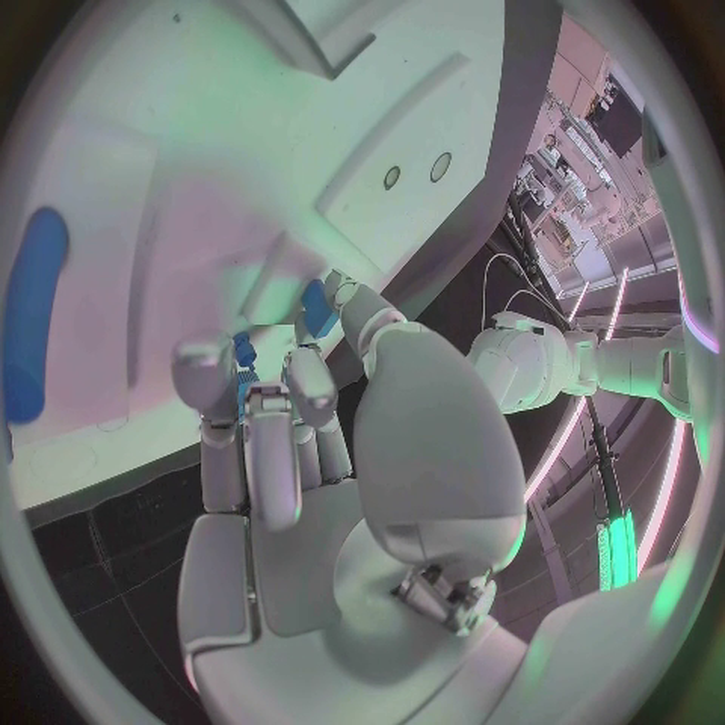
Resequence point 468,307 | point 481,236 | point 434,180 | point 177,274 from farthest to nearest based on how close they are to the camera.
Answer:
point 468,307
point 481,236
point 434,180
point 177,274

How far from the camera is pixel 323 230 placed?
4.31 inches

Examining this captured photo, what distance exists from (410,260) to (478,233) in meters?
0.269

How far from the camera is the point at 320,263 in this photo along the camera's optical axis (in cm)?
12.6

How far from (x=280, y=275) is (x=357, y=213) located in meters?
0.053

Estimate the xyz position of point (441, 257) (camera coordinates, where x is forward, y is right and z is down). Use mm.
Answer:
(313, 146, -143)

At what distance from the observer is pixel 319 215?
0.099m

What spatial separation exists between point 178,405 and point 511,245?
909mm

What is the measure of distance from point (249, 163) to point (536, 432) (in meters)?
1.456

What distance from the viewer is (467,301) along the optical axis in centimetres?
78.0

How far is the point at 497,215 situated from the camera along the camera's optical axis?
377 mm

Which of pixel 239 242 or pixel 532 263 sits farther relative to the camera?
pixel 532 263

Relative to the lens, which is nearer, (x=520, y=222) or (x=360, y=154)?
(x=360, y=154)

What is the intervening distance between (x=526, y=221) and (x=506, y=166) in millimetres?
404

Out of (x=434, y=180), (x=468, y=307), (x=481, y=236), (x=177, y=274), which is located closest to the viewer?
(x=177, y=274)

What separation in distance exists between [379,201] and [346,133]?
46 millimetres

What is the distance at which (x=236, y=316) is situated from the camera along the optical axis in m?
0.111

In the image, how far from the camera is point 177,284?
0.067m

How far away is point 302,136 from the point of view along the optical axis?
0.199ft

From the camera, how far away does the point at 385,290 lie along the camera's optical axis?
25.4 centimetres

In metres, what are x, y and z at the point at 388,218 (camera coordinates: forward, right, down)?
(0.131, 0.023, -0.082)

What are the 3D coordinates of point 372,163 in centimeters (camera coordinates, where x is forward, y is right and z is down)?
(8.5, 0.8, -8.1)
